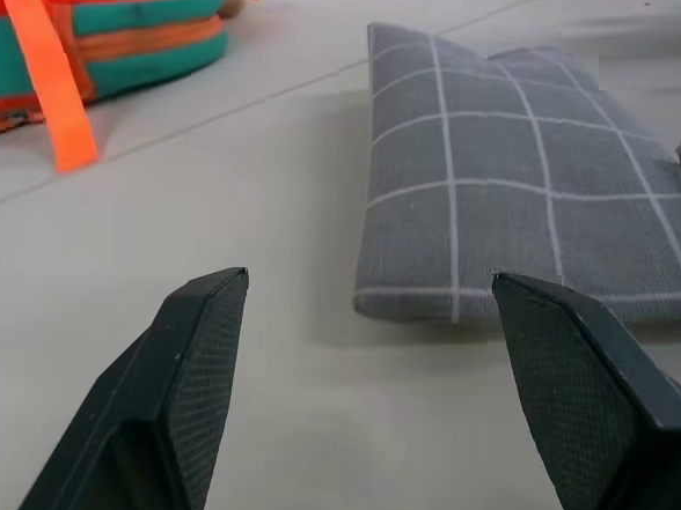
(1) How far away from the viewer does the spot at <117, 104> sit? (in mm) Reply in plain English.
Solution: The z-distance from the camera to the spot at <117, 104> is 316 mm.
(2) Quick one: the spot at <577, 91> nearer the lens than the spot at <183, 493>? Answer yes or no.
Solution: No.
(3) Would the spot at <620, 501> be farther from the viewpoint than the spot at <394, 479>? Answer yes or no.
Solution: No.
(4) Work out how far the spot at <171, 473> is from the camera's viewpoint. (in mm) Reply in plain English.
Solution: Looking through the camera, the spot at <171, 473> is about 61 mm away.
